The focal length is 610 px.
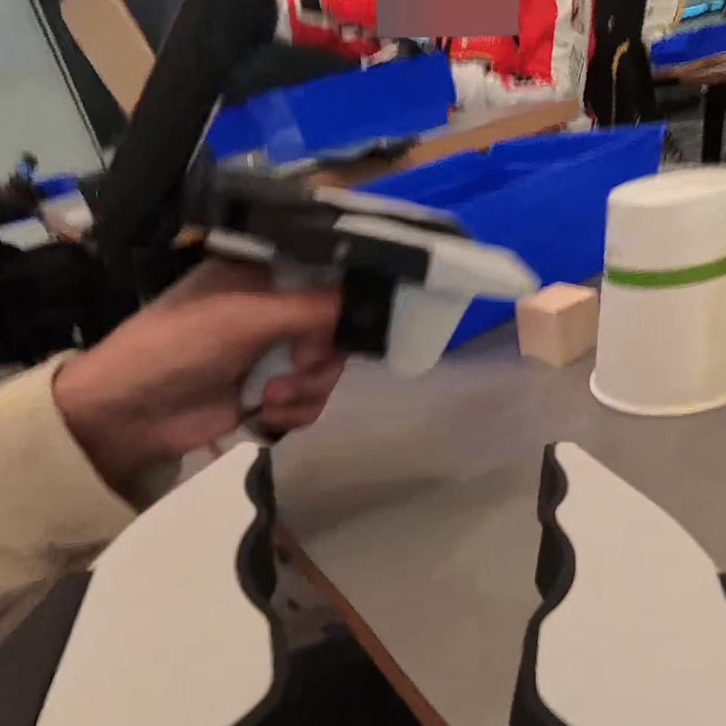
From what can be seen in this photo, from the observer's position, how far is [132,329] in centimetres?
28.3

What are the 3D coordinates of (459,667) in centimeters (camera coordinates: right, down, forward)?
(3.6, 11.3, 20.5)

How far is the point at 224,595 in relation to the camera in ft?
0.270

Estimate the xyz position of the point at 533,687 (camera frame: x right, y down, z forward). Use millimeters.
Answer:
(20, 39, 65)

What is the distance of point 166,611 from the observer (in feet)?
0.262

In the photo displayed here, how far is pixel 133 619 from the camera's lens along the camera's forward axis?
0.259 feet

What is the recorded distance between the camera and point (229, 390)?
0.291m

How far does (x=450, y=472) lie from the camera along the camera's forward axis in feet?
1.074

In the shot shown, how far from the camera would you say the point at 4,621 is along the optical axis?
35.8 centimetres

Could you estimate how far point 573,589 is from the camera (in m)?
0.080

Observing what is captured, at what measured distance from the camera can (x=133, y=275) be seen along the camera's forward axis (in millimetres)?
288

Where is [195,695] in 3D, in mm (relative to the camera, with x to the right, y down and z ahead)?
(-19, 39, 66)
